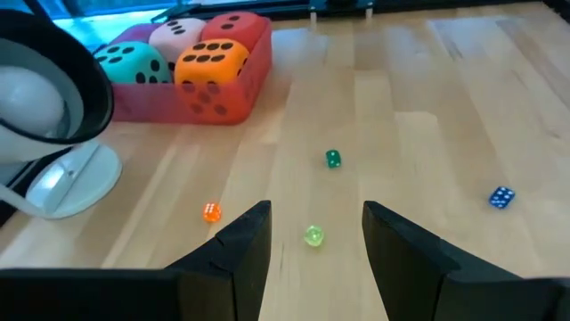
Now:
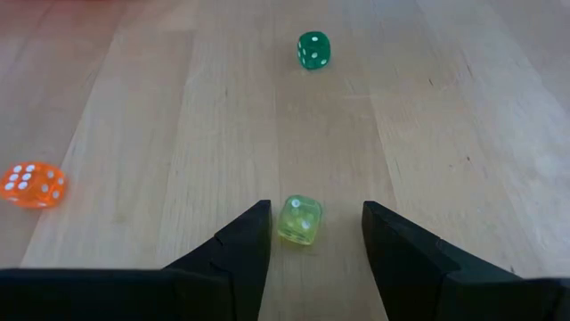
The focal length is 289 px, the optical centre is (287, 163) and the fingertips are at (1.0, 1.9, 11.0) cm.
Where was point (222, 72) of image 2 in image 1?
[288, 167]
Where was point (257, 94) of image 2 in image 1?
[304, 178]
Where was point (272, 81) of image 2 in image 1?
[311, 173]
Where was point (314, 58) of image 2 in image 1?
[332, 162]
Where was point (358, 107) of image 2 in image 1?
[352, 188]
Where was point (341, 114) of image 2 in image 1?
[343, 191]
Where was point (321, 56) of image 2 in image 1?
[336, 161]
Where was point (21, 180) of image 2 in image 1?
[210, 209]
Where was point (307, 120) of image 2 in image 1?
[326, 193]
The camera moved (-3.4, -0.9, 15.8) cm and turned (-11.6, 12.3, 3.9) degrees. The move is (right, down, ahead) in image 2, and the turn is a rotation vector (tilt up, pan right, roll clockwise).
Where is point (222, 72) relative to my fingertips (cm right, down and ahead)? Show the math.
Match in image 1: (288, 167)
Lens distortion: small
With the camera's turn undone = (288, 167) rotated by (11.6, -12.3, -3.9) degrees = (223, 109)
Disparity in y = 109 - 72 = 37 px
Pixels from centre = 109 - 163 = -54 px
Depth = (focal length * move down - pixels from centre * move ahead) / disparity = (289 * (-0.9) - (-54) * 15.8) / 37 = (-260.1 - (-853.2)) / 37 = 593.1 / 37 = 16.0 cm
Right of the camera = (x - centre x) * depth / focal length = (222 - 287) * 16.0 / 289 = -3.6 cm
Down from the camera = (y - centre y) * depth / focal length = (72 - 163) * 16.0 / 289 = -5.0 cm
From the fingertips = (right, down, depth) - fingertips = (-3.6, -5.0, 16.0) - (1.0, 1.9, 11.0) = (-4.6, -6.9, 5.0) cm
Would the fingertips close on that exact spot? no
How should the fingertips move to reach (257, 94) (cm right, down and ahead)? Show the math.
Match in image 1: (304, 178)
Lens distortion: small, but the parallax is too slight for a reliable depth
Depth ~ 14.8 cm
Right of the camera = (x - centre x) * depth / focal length = (257 - 287) * 14.8 / 289 = -1.5 cm
Down from the camera = (y - centre y) * depth / focal length = (94 - 163) * 14.8 / 289 = -3.5 cm
From the fingertips = (right, down, depth) - fingertips = (-1.5, -3.5, 14.8) - (1.0, 1.9, 11.0) = (-2.5, -5.4, 3.8) cm
Would the fingertips close on that exact spot? no
